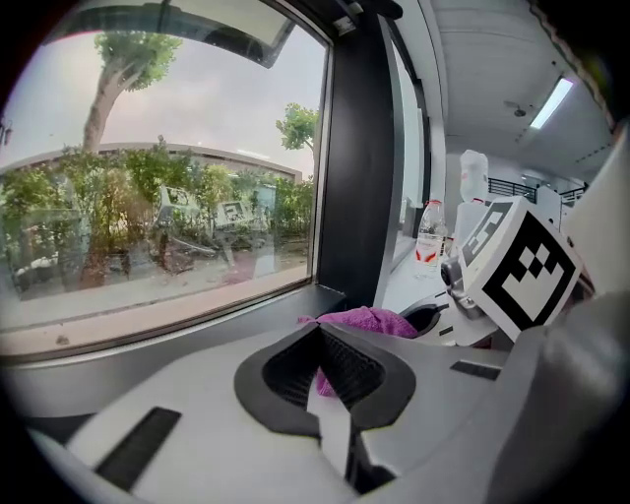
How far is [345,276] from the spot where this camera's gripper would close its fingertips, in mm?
133

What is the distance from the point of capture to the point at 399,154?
6.94 inches

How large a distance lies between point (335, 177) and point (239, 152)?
14.5 cm

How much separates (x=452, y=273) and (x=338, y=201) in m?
0.18

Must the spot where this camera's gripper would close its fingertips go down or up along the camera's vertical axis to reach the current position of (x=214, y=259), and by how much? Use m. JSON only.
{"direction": "up", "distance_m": 0.042}

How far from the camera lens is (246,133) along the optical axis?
0.501 ft

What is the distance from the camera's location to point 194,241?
5.50 inches

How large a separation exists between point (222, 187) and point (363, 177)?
18.6 centimetres

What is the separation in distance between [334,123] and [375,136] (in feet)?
0.28

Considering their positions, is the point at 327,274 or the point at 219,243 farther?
the point at 327,274

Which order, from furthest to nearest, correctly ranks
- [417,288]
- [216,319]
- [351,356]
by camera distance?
[417,288] → [216,319] → [351,356]

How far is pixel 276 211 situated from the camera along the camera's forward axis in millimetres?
212

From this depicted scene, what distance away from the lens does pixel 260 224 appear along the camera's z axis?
19.8 centimetres

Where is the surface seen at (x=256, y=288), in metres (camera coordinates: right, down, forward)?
(-0.088, 0.057, 0.208)

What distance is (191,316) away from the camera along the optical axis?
0.14 meters

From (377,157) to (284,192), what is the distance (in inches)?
5.63

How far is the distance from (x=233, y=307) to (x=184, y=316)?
0.205 ft

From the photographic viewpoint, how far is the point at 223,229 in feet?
0.54

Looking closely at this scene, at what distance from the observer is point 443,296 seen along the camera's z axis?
121 millimetres

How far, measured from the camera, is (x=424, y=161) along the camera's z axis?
1.30 meters

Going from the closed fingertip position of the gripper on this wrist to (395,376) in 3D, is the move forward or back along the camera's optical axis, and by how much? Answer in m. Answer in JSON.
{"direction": "back", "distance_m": 0.067}

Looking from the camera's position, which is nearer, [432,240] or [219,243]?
[219,243]

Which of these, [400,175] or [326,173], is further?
[326,173]

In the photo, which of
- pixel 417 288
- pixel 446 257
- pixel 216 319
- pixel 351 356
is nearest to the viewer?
pixel 351 356

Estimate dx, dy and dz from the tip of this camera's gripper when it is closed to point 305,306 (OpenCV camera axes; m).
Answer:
(-0.022, 0.027, 0.094)

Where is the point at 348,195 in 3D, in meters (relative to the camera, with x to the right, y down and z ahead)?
(0.050, -0.083, 0.214)

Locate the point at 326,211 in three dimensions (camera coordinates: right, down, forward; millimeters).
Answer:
(18, -66, 246)
